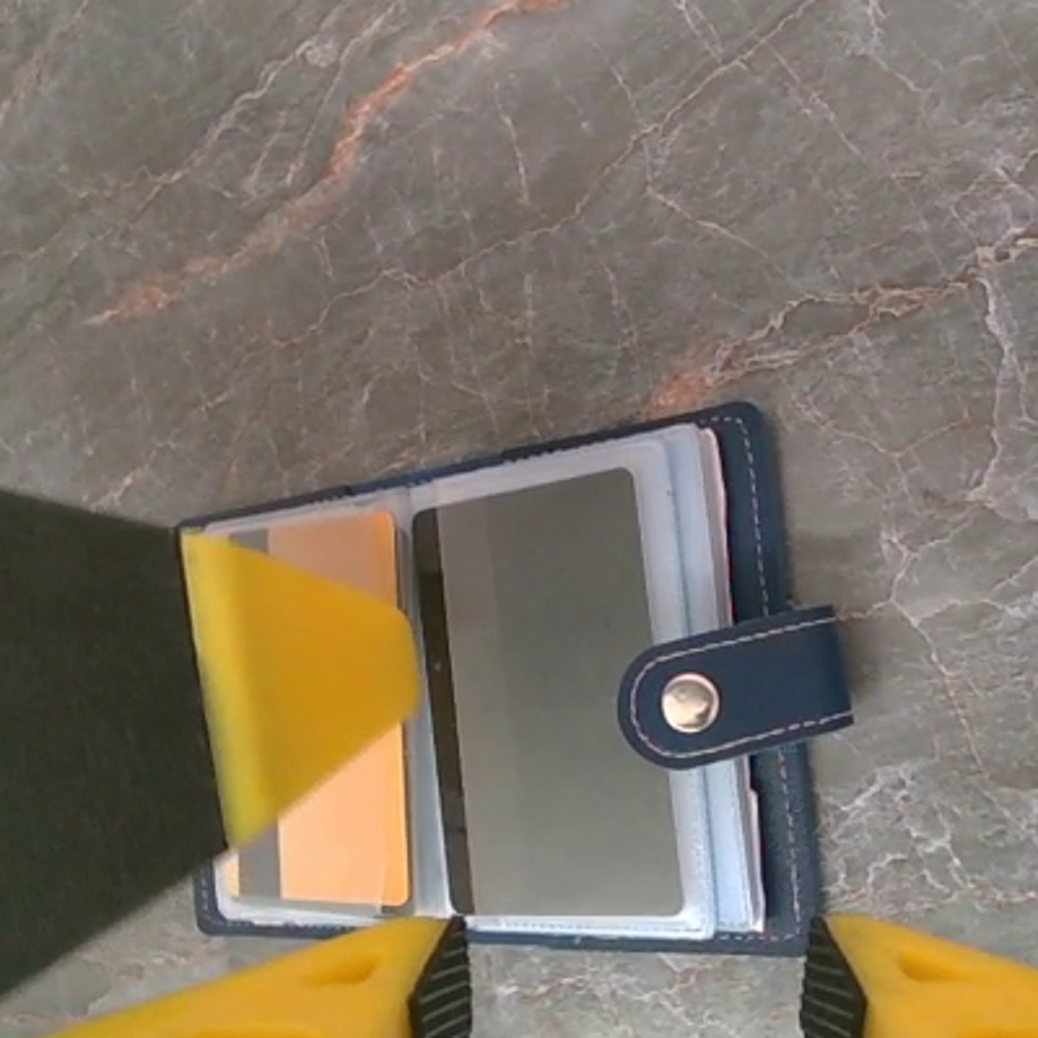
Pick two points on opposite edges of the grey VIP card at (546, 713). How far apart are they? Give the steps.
True size ~ 8.6 cm
Edge pixels: (521, 492), (570, 914)
Apparent size = sqrt((570 - 521)**2 + (914 - 492)**2) = 425 px
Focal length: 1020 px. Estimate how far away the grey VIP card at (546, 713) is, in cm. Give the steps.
Depth = focal length * true size / apparent size = 1020 * 8.6 / 425 = 20.6 cm
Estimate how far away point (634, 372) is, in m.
0.209
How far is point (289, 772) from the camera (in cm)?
11.9
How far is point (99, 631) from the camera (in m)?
0.107
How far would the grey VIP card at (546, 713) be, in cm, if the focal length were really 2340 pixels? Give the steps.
Depth = focal length * true size / apparent size = 2340 * 8.6 / 425 = 47.4 cm
